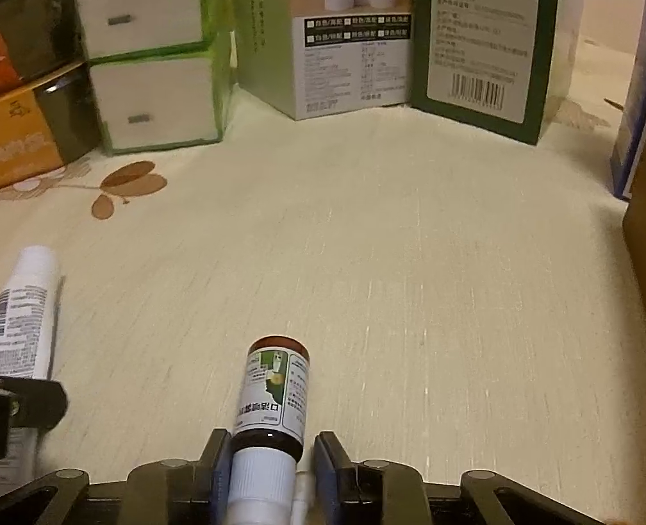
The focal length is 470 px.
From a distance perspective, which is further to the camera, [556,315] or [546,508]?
[556,315]

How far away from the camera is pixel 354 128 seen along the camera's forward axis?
1.295ft

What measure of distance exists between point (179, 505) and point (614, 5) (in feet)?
4.02

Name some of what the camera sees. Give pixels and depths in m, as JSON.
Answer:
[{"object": "desk", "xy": [402, 283], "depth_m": 0.235}, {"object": "spray bottle", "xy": [272, 399], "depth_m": 0.134}]

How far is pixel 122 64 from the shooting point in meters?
0.32

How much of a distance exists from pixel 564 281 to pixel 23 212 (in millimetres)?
358

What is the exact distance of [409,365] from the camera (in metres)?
0.19

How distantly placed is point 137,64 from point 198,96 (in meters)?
0.05

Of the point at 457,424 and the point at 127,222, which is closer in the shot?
the point at 457,424

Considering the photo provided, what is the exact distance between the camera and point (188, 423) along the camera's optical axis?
0.550 ft

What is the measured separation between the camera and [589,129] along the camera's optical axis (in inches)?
17.50

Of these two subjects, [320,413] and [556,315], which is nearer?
[320,413]

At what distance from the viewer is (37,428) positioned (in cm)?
15.2

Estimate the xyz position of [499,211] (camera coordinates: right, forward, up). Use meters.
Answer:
(0.114, 0.295, 0.035)

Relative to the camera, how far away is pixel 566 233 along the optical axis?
280 millimetres

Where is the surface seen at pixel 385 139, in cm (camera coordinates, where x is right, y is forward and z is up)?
(5.1, 37.6, 9.9)

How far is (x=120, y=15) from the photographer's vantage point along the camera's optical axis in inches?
11.64

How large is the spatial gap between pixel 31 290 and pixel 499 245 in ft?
0.82
